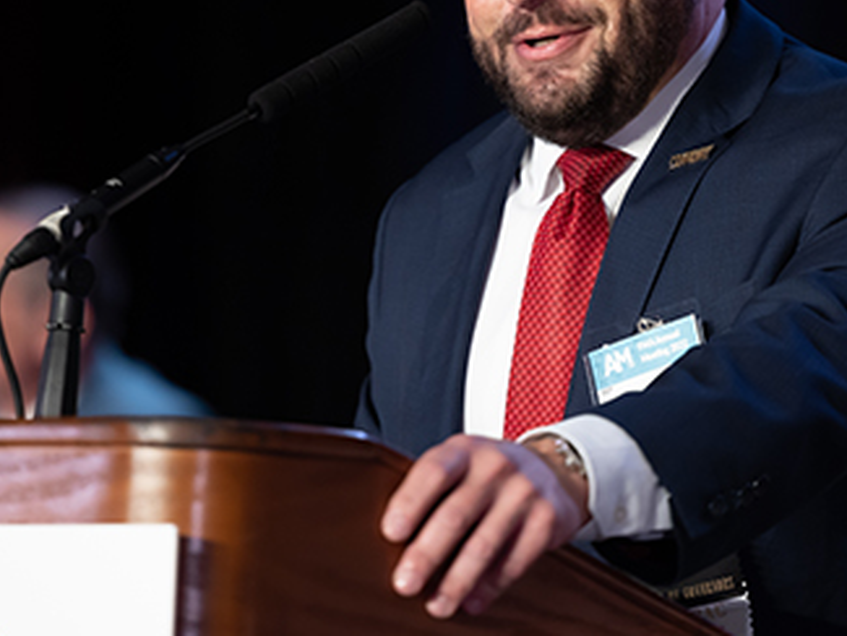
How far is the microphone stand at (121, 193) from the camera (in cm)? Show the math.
Edge pixels: (250, 105), (55, 417)
Real size across the view ~ 20.9 cm
Size in the image = sqrt((250 - 55)**2 + (417 - 105)**2) = 368 px
Focal length ~ 5430 px
Distance from the camera = focal length * real size / size in the image = 5430 * 20.9 / 368 = 308.4 cm
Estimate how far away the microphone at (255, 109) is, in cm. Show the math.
Edge pixels: (7, 264), (426, 10)
Real size across the view ~ 28.4 cm
Size in the image = sqrt((426 - 7)**2 + (264 - 10)**2) = 490 px
Distance from the camera = focal length * real size / size in the image = 5430 * 28.4 / 490 = 314.7 cm
